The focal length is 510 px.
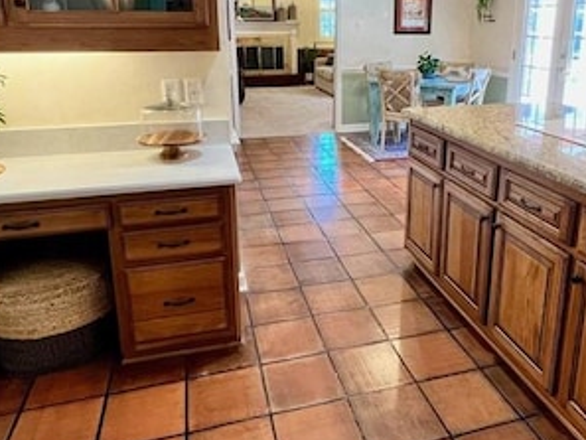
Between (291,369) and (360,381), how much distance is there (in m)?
0.30

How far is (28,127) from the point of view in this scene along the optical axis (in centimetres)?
235

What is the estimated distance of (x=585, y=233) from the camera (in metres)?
1.51

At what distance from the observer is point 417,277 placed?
115 inches

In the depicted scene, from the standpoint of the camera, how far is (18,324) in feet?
7.37

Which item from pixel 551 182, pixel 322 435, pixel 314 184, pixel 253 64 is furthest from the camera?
pixel 253 64

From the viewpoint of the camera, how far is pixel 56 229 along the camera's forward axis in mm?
2045

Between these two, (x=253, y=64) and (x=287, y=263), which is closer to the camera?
(x=287, y=263)

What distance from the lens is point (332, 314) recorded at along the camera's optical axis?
2.63 meters

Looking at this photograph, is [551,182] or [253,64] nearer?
[551,182]

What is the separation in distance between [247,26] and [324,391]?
1015cm

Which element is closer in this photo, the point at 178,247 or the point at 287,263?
the point at 178,247

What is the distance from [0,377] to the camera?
2.35 meters

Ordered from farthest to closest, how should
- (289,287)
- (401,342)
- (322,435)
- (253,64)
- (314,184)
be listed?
1. (253,64)
2. (314,184)
3. (289,287)
4. (401,342)
5. (322,435)

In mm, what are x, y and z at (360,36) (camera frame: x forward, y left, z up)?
(6033, -867, 2324)

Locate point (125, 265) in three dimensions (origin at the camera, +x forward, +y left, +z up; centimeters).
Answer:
(215, 64, -16)

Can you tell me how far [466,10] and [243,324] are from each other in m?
5.41

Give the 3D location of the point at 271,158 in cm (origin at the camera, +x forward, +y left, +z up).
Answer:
(536, 19, 68)

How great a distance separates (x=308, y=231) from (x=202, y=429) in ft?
5.76

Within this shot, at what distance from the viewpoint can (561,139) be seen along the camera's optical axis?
6.32ft

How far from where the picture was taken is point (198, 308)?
2.29 metres

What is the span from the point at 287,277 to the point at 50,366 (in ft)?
3.93

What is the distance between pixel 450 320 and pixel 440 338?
0.53 ft
